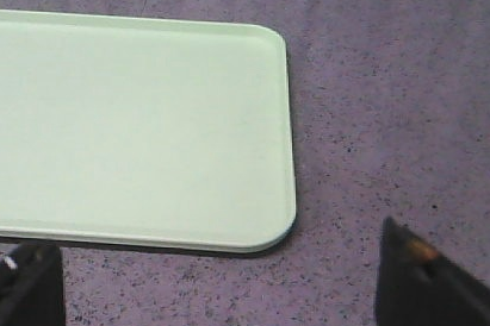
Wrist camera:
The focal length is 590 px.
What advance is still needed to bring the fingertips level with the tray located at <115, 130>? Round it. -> 30 centimeters
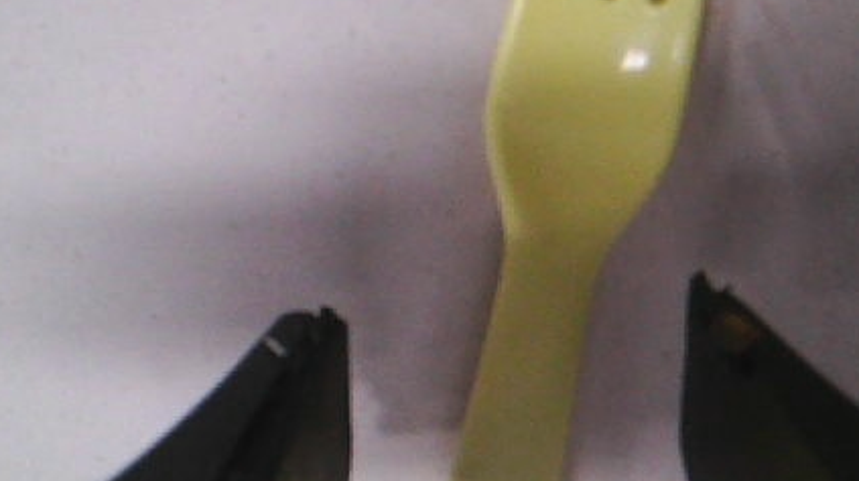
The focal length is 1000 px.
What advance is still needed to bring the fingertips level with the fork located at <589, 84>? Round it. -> 2 centimeters
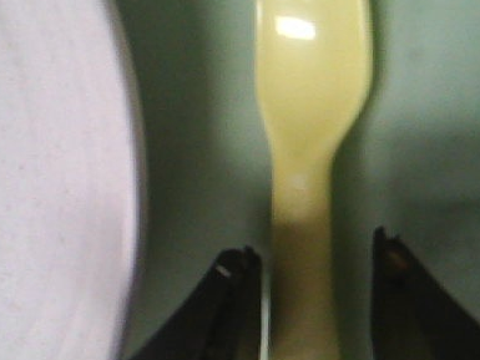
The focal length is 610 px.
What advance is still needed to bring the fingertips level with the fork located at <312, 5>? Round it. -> 3 centimeters
